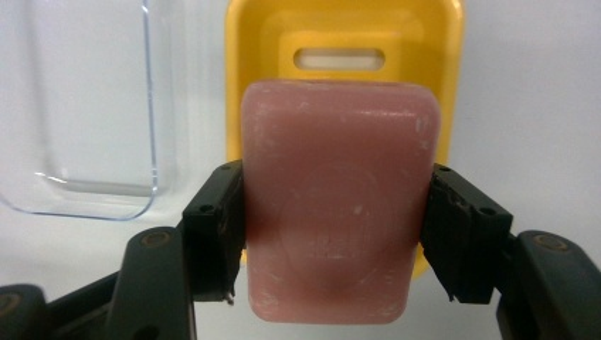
- Depth of the surface at [319, 315] from the viewer (centimetres)? Reply in plain English.
- Approximately 8.4 centimetres.
- From the camera's point of view, is the surface at [447, 237] more than 5 centimetres away?
- Yep
- is the surface at [27, 305] nearer to camera compared to the yellow soap dish @ [261, 58]
- Yep
- What's the camera's distance to the surface at [383, 114] (centimetres)? Reply in plain English.
- Its depth is about 6.9 centimetres.
